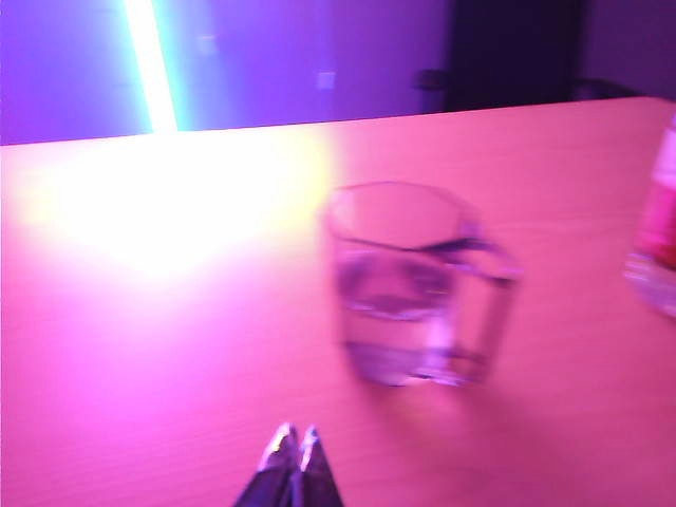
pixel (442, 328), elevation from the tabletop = 2 inches
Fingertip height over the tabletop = 5 inches
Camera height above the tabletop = 9 inches
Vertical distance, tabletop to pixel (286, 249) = 0 inches
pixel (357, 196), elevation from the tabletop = 4 inches
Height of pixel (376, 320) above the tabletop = 2 inches
